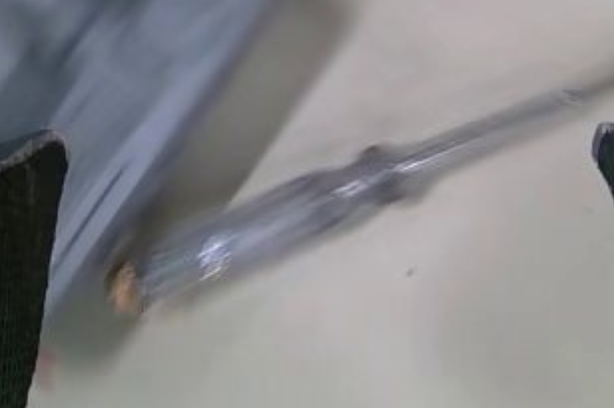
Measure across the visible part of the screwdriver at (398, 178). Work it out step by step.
True span ≈ 1.2 cm
Edge pixels: (385, 146), (408, 200)
Span in the image = √((408 - 385)² + (200 - 146)²) = 59 px
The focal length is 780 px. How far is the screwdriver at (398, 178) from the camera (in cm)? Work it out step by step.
Depth = focal length · true span / span in the image = 780 · 1.2 / 59 = 15.9 cm
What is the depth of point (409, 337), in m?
0.159
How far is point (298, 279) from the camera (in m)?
0.167
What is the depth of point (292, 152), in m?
0.169
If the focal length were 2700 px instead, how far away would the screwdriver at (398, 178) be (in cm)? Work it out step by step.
Depth = focal length · true span / span in the image = 2700 · 1.2 / 59 = 54.9 cm
